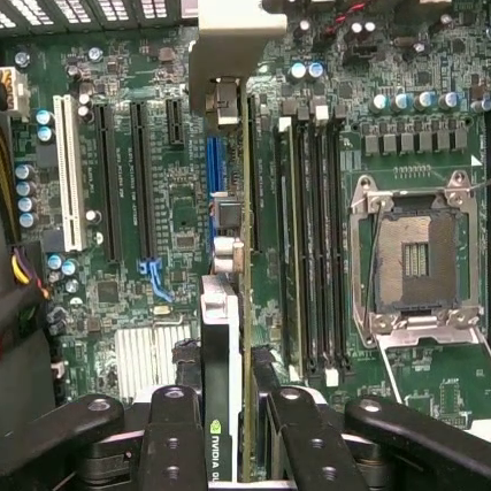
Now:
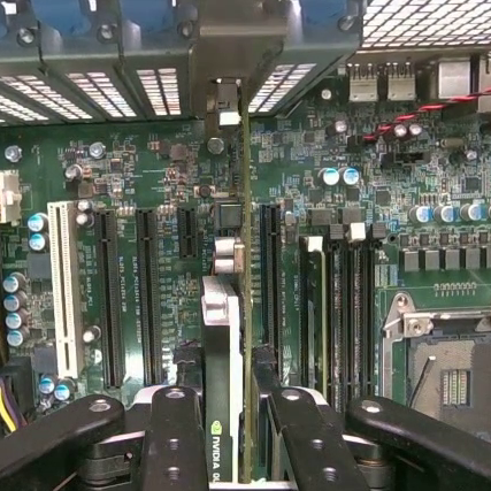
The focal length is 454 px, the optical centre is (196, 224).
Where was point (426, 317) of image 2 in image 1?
[386, 195]
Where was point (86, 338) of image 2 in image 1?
[89, 217]
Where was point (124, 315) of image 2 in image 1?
[122, 200]
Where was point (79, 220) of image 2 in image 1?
[81, 112]
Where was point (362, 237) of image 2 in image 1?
[326, 118]
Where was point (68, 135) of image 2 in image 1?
[69, 42]
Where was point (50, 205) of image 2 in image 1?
[55, 97]
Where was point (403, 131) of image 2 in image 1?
[359, 29]
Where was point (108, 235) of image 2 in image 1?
[106, 125]
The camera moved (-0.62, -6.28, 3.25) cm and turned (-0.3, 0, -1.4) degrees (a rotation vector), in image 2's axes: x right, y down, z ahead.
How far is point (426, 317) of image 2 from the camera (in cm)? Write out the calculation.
In image 1: (386, 195)
Lens distortion: small
Without the rotation = (386, 195) rotated by (0.3, 0, 1.4) degrees = (387, 197)
Disparity in y = 197 - 317 = -120 px
Pixels from centre = 197 - 224 = -27 px
Depth = (focal length * move down - pixels from centre * move ahead) / disparity = (454 * (-6.28) - (-27) * 3.25) / (-120) = (-2851.12 - (-87.75)) / (-120) = -2763.37 / (-120) = 23.0 cm
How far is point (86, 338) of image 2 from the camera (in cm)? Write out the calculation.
In image 1: (89, 217)
Lens distortion: small
Without the rotation = (89, 217) rotated by (0.3, 0, 1.4) degrees = (89, 212)
Disparity in y = 212 - 338 = -126 px
Pixels from centre = 212 - 224 = -12 px
Depth = (focal length * move down - pixels from centre * move ahead) / disparity = (454 * (-6.28) - (-12) * 3.25) / (-126) = (-2851.12 - (-39)) / (-126) = -2812.12 / (-126) = 22.3 cm
